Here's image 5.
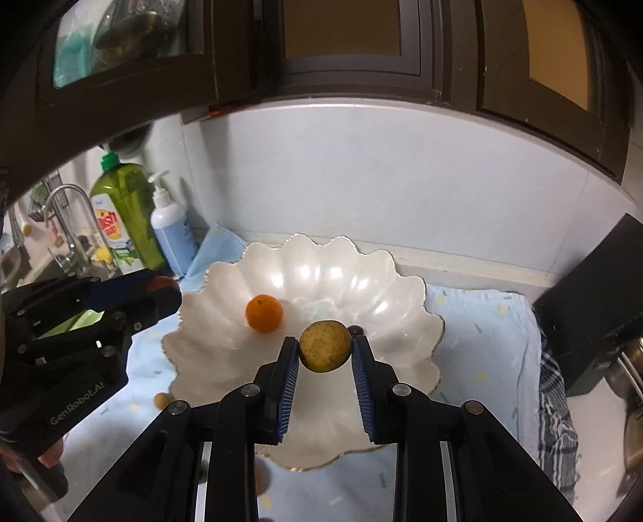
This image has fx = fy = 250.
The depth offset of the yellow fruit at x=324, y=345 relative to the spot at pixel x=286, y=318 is -7.9 in.
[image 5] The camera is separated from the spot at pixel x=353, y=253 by 12.9 in.
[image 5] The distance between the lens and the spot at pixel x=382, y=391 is 2.9 in.
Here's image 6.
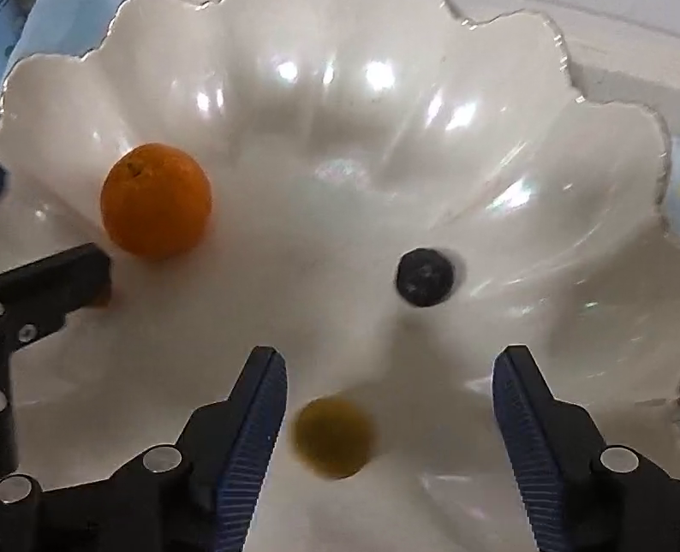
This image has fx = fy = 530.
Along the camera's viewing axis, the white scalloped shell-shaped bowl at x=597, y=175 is 6.4 in out.
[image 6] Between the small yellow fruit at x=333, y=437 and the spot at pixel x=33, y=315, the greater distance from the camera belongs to the small yellow fruit at x=333, y=437.
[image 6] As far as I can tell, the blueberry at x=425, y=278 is 7.3 in from the camera.
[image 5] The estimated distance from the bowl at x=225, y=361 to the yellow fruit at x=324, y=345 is 7.7 in.
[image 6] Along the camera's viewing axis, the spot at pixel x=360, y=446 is 6.3 in out.
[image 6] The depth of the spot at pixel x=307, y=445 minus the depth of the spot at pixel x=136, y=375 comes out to -1.3 in.
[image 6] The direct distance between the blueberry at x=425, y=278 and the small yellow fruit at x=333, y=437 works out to 2.5 in.
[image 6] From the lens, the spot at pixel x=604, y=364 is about 5.6 in away.
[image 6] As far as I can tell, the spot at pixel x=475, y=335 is 7.1 in from the camera.
